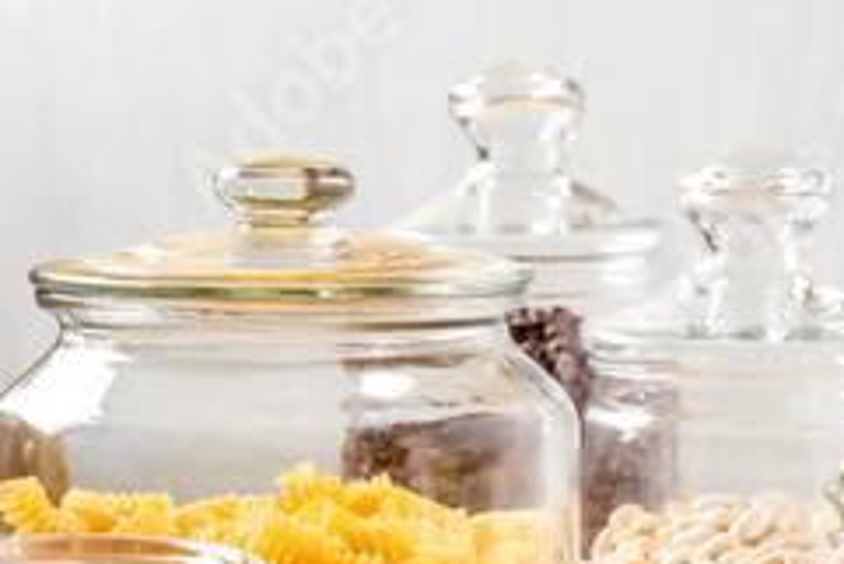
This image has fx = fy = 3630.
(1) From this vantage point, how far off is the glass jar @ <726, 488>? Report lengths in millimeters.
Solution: 1163 millimeters
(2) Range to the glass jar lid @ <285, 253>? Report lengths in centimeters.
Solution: 100.8 centimeters
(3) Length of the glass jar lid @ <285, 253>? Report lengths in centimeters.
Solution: 13.6 centimeters
